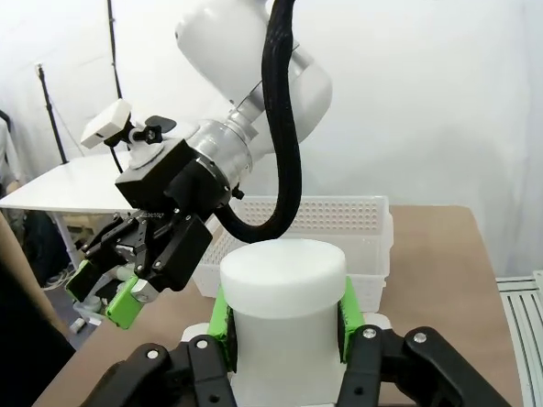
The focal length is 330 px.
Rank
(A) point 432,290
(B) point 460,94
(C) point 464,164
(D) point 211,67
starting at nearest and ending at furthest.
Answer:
(D) point 211,67
(A) point 432,290
(B) point 460,94
(C) point 464,164

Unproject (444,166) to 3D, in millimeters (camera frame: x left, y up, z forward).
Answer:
(-701, 152, 1222)

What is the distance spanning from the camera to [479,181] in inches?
47.12

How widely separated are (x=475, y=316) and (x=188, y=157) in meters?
0.406

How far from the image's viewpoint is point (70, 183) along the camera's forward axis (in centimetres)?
135.9

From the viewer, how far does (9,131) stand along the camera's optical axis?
2789mm

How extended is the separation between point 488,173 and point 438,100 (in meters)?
0.380

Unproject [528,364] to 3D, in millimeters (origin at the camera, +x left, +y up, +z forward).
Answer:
(-454, -282, 409)

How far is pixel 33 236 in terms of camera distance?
2.282m

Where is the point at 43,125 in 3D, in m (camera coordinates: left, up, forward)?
(2.159, 0.749, 2.581)

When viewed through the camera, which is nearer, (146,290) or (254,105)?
(146,290)

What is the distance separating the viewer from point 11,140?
273.6cm

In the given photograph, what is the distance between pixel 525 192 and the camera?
1.127 metres

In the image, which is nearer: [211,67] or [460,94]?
[211,67]

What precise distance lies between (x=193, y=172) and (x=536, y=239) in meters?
1.588

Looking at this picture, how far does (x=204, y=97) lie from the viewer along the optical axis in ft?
5.388

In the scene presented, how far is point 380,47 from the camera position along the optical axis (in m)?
1.078

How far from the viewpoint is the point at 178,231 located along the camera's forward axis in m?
0.260

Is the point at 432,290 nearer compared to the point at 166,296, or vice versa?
the point at 432,290

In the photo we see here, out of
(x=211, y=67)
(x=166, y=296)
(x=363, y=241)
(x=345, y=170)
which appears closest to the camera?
(x=211, y=67)

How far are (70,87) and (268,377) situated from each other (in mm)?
2860

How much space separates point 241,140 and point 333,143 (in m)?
1.064

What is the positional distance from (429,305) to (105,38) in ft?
7.980
